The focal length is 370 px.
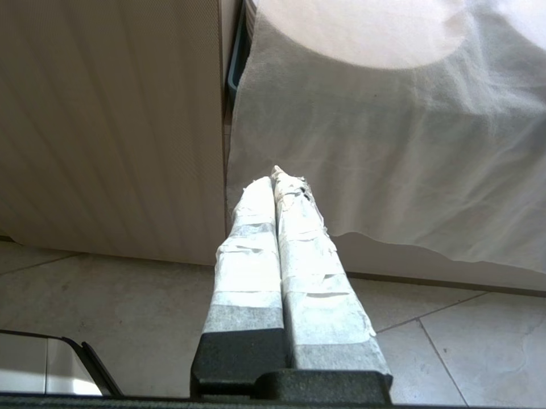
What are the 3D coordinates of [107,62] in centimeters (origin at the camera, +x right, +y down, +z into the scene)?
(-14.4, -12.3, 30.3)

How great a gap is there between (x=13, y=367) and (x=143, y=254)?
30.9 cm

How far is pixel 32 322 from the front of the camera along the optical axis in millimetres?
630

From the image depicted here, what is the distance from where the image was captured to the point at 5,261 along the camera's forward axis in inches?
27.00

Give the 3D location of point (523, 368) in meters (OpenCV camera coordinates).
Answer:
(0.446, 0.294, 0.680)

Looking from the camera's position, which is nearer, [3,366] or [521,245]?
[3,366]

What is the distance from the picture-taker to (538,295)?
75.3 cm

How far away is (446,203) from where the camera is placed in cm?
46.7

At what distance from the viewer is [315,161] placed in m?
0.417

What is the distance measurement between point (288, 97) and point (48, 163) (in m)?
0.314

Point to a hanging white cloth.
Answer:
(418, 170)

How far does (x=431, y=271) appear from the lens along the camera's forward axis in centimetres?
66.9

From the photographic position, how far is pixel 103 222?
56.0 centimetres

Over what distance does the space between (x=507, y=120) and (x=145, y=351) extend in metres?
0.624

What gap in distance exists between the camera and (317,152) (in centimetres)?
40.6

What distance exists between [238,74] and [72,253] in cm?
55.9

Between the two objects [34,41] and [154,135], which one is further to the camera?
[154,135]

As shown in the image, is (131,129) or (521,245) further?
(521,245)
